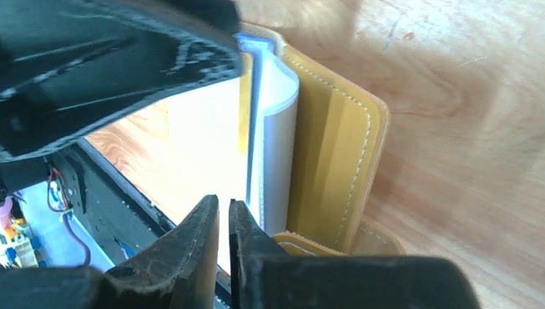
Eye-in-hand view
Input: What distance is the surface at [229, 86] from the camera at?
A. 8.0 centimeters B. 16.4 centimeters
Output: B. 16.4 centimeters
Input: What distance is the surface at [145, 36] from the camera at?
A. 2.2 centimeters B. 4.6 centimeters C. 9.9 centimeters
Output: C. 9.9 centimeters
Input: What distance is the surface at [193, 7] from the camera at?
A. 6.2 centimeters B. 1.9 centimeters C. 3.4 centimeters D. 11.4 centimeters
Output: D. 11.4 centimeters
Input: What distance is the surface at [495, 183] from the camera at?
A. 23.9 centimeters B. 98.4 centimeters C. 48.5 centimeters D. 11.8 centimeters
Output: D. 11.8 centimeters
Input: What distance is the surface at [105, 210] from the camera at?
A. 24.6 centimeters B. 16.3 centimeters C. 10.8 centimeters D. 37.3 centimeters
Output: D. 37.3 centimeters
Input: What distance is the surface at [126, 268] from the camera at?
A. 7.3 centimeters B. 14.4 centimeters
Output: A. 7.3 centimeters
